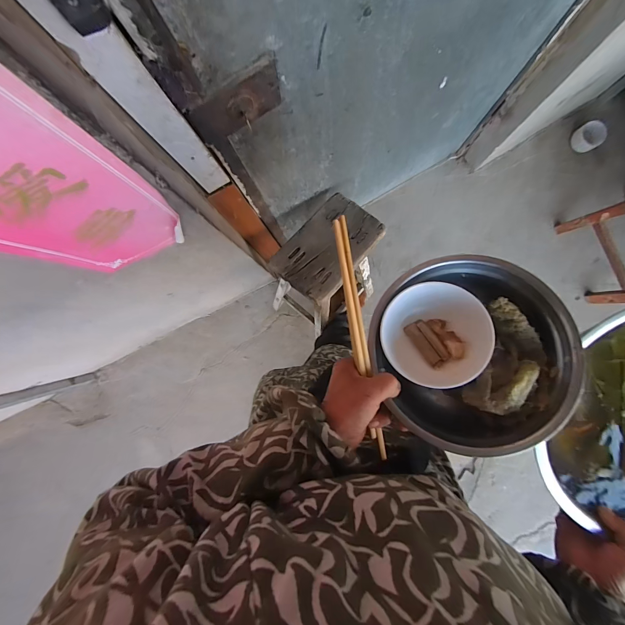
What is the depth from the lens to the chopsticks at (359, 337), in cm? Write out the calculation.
Edges: (339, 215), (380, 455)
Physical size across the line of sight ≈ 25.1 cm
Size in the image = √((380 - 339)² + (455 - 215)²) = 243 px
Focal length ≈ 310 px
Depth = focal length · physical size / size in the image = 310 · 25.1 / 243 = 32.0 cm
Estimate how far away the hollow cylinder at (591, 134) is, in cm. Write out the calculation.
Edges: (571, 148), (605, 125)
Physical size across the line of sight ≈ 15.9 cm
Size in the image = √((605 - 571)² + (148 - 125)²) = 41 px
Depth = focal length · physical size / size in the image = 310 · 15.9 / 41 = 120.2 cm
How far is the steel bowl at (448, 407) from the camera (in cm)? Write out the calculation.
Edges: (371, 355), (584, 357)
Physical size across the line of sight ≈ 24.0 cm
Size in the image = √((584 - 371)² + (357 - 355)²) = 213 px
Depth = focal length · physical size / size in the image = 310 · 24.0 / 213 = 34.9 cm
